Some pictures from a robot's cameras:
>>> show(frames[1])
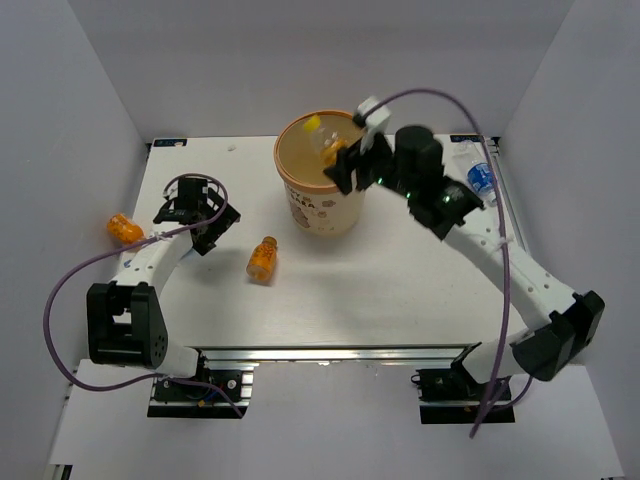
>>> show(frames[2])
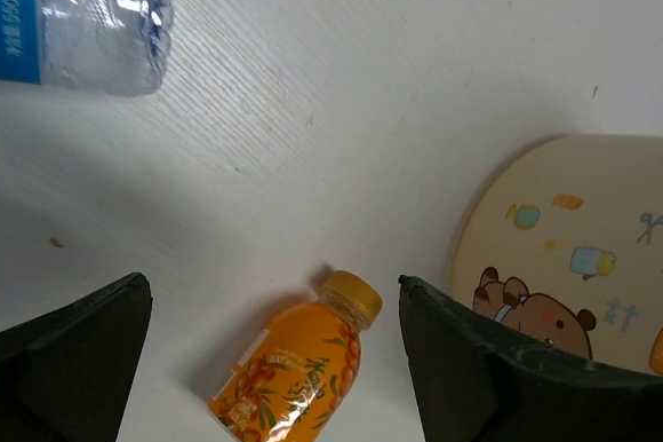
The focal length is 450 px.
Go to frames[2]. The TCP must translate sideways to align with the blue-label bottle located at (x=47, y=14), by 0.07m to the left.
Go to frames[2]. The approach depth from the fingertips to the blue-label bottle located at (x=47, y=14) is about 0.07m.
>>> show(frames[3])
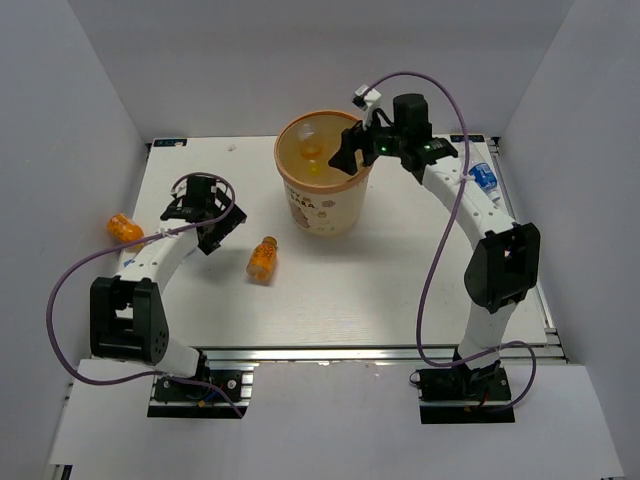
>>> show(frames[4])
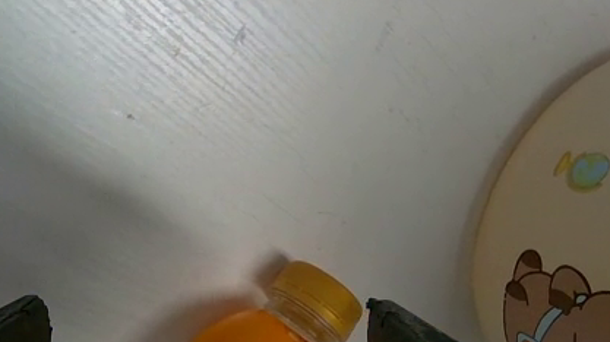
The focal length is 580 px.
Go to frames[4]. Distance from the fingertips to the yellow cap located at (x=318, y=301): 0.10m.
